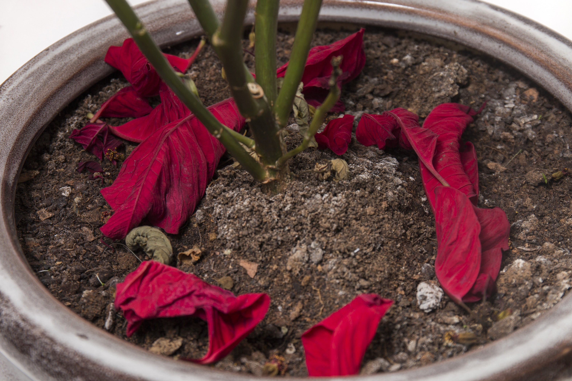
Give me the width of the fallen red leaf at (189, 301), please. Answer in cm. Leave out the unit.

3.7

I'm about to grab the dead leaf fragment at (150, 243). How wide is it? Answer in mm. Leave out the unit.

14

